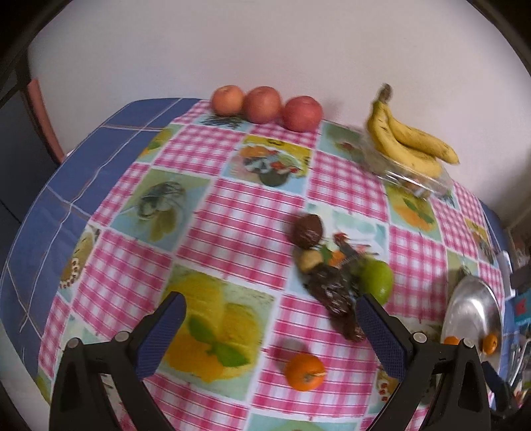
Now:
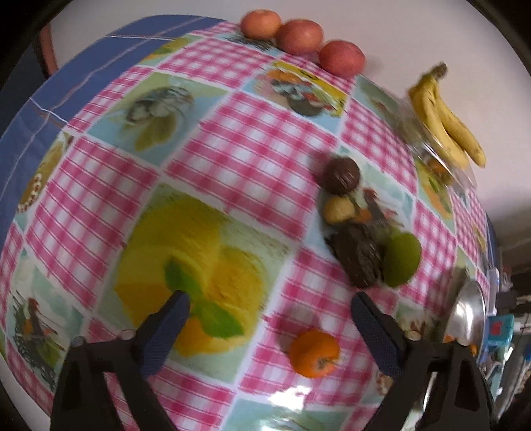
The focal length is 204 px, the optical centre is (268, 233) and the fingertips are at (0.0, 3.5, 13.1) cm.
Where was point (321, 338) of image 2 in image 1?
[306, 359]
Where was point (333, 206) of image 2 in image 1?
[302, 259]
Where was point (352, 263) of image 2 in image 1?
[325, 299]
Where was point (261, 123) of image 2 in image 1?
[240, 203]
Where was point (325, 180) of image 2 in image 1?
[295, 239]
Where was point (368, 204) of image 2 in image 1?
[339, 246]
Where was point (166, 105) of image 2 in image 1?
[167, 201]
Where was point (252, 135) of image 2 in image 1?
[235, 216]
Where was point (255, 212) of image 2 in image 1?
[245, 275]
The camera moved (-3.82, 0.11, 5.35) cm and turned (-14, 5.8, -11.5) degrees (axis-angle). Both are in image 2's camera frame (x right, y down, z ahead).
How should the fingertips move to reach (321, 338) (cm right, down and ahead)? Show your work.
Same point in image 1: (306, 359)
Lens distortion: too large to triangulate
Estimated depth ≈ 11.9 cm
Right of the camera ≈ 3.5 cm
Down from the camera ≈ 7.0 cm
Offset = (right, down, depth) - fingertips = (3.5, 7.0, 11.9) - (0.0, 3.5, 13.1) = (3.5, 3.5, -1.2) cm
Between the fingers? no
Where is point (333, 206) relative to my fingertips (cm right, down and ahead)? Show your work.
Same point in image 1: (302, 259)
Lens distortion: small
With the camera's turn undone = (302, 259) rotated by (14, -5.8, 11.5) degrees = (280, 213)
Parallax in x = 280 - 333 = -53 px
Pixels from centre = 280 - 268 = 12 px
Depth = (focal length × move right - pixels from centre × move ahead) / parallax = (204 × (-3.82) - 12 × 5.35) / (-53) = (-779.28 - 64.2) / (-53) = -843.48 / (-53) = 15.9 cm
Right of the camera ≈ 5.3 cm
Down from the camera ≈ -2.2 cm
Offset = (right, down, depth) - fingertips = (5.3, -2.2, 15.9) - (0.0, 3.5, 13.1) = (5.3, -5.7, 2.8) cm
Between the fingers? no
